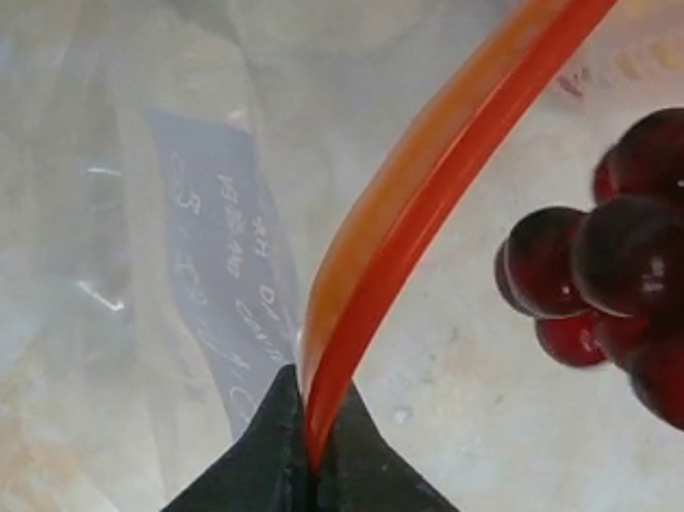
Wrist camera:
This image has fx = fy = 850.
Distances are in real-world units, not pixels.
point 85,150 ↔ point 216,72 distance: 6 centimeters
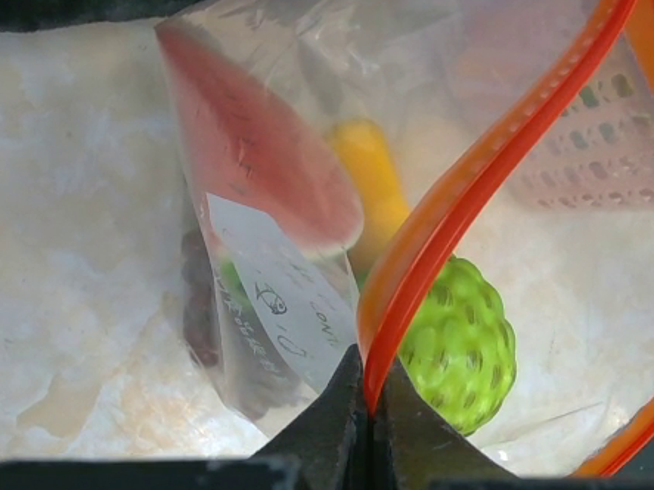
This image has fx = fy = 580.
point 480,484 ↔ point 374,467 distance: 5 centimeters
